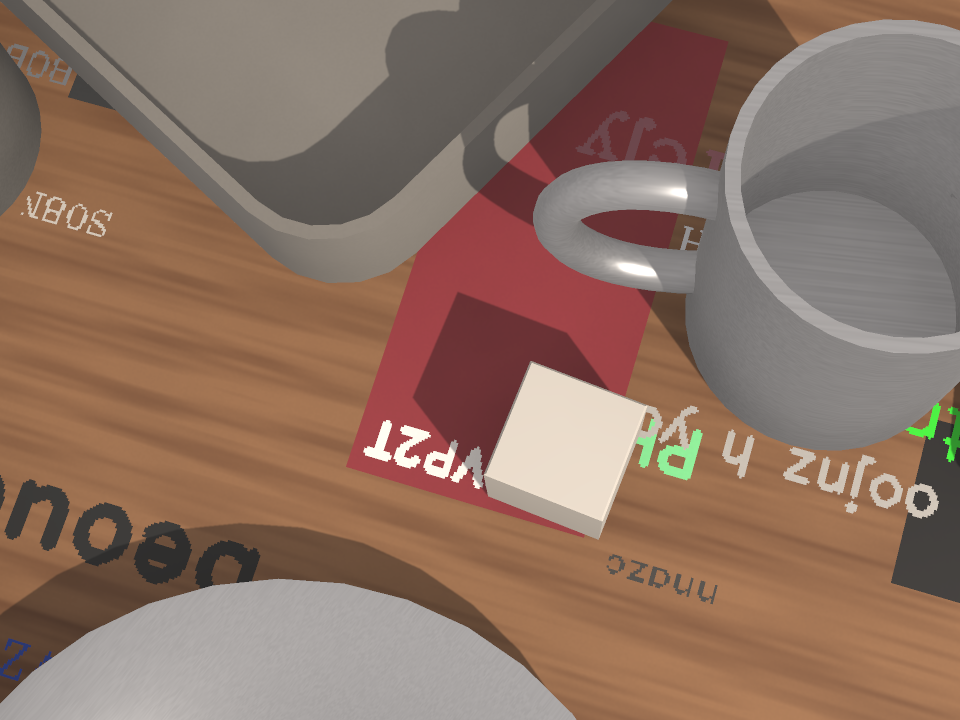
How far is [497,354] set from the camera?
1.226ft

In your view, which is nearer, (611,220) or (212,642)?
(212,642)

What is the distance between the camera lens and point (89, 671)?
13.46 inches

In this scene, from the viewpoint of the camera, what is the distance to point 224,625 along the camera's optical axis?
1.128ft

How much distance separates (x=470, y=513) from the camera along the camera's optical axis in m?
0.36

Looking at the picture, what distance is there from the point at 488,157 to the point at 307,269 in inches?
2.02

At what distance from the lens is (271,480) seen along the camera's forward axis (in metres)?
0.37

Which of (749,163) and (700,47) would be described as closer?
(749,163)

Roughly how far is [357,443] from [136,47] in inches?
4.66

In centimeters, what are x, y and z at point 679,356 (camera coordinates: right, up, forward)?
(4.8, 0.1, 37.2)

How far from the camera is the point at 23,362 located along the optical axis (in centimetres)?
37.8

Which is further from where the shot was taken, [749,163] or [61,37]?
[61,37]

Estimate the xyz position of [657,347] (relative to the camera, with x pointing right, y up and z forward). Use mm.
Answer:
(43, 3, 373)

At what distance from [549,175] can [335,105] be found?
0.186 ft

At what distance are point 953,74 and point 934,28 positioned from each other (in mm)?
14

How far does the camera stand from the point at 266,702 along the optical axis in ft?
1.13

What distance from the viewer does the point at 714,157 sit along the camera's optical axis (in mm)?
385
